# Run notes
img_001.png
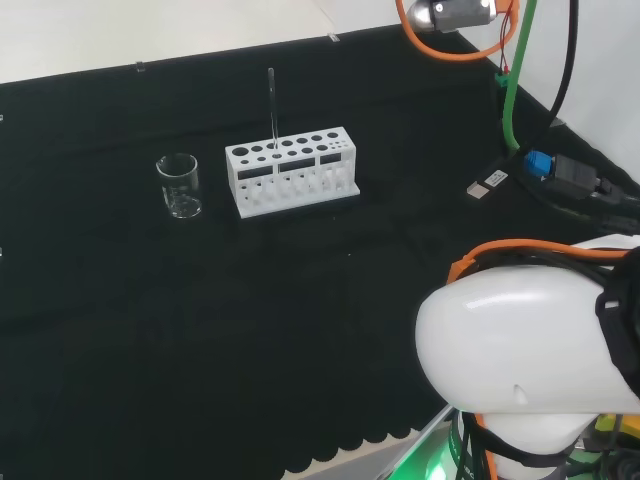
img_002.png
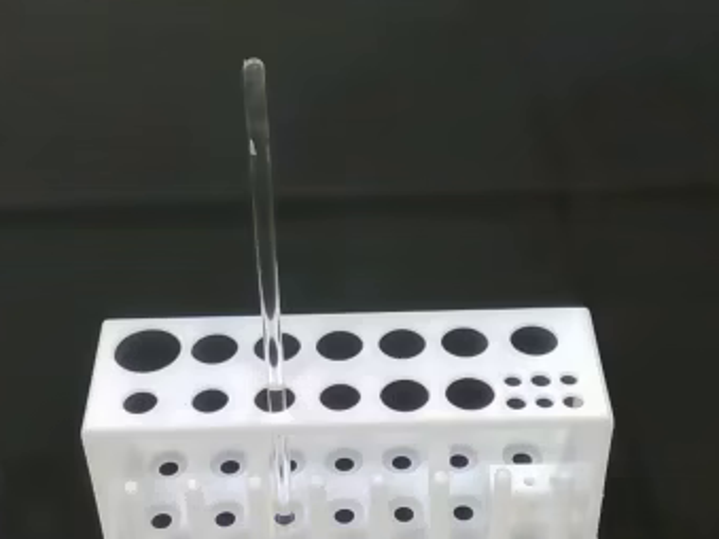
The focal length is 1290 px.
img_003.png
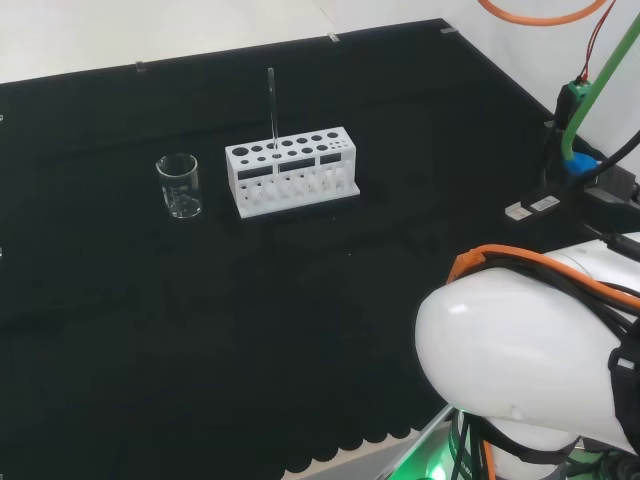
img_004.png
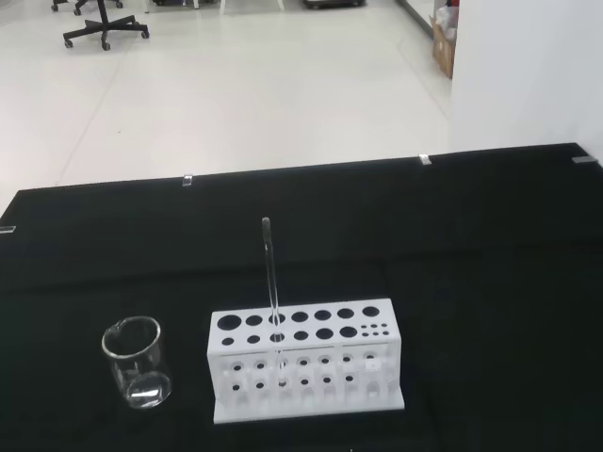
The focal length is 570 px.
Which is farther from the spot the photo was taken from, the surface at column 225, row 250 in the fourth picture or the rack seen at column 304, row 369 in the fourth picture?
The more distant is the surface at column 225, row 250 in the fourth picture.
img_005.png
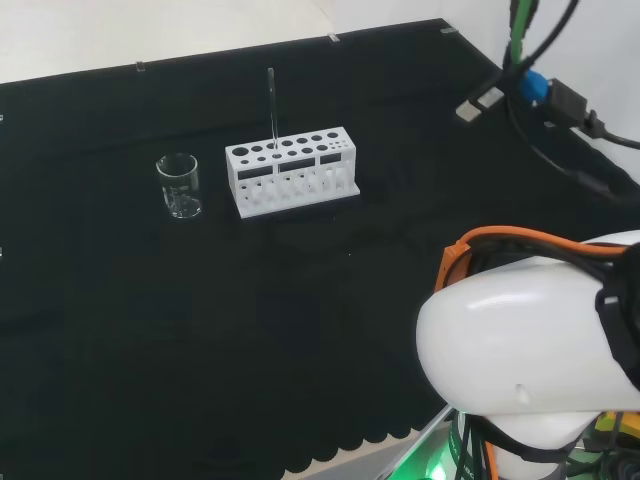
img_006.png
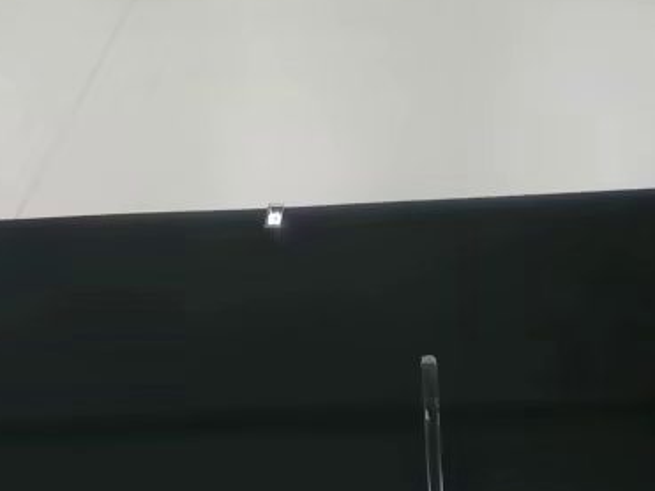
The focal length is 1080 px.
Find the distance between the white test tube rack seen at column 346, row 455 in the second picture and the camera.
Somewhere near 56.9 centimeters.
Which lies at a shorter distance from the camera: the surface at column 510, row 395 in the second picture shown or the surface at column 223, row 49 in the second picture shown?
The surface at column 510, row 395 in the second picture shown is nearer.
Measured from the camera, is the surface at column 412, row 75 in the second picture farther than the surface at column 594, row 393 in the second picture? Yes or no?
Yes
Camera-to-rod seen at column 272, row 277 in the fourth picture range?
Around 66.3 centimeters.
